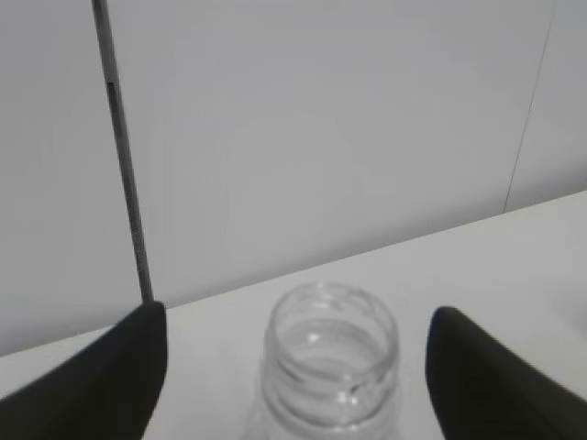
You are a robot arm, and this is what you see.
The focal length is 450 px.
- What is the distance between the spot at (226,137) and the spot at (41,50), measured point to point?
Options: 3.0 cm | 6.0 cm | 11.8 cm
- 11.8 cm
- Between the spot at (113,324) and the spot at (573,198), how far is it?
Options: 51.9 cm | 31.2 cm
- 51.9 cm
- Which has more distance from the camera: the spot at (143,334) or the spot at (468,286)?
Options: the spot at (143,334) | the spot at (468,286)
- the spot at (468,286)
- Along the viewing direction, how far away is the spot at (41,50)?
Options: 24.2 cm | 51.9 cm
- 24.2 cm
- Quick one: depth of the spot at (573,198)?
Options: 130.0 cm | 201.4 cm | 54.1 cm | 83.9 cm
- 54.1 cm
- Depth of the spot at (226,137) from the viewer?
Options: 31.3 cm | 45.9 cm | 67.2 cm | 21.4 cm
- 31.3 cm
